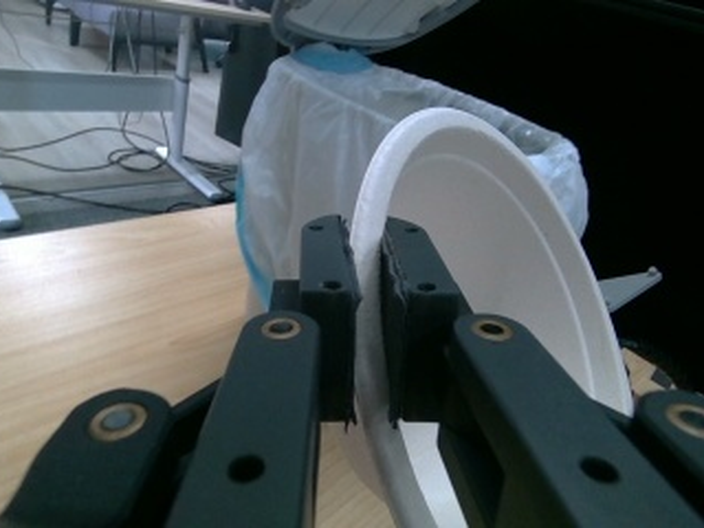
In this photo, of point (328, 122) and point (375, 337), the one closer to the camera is point (375, 337).
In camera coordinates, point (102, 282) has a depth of 452 mm.
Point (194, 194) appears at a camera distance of 2038 mm.
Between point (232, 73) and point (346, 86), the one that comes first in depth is point (346, 86).
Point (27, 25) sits 3523 mm from the camera.
